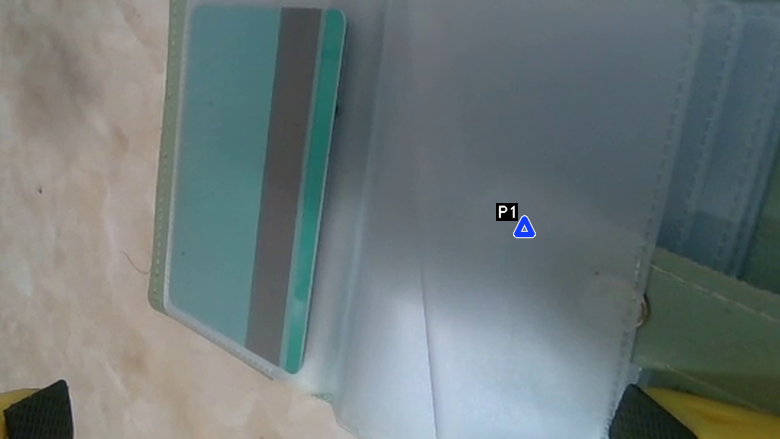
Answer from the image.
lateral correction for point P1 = Right
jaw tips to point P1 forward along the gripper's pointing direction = 0.6 in
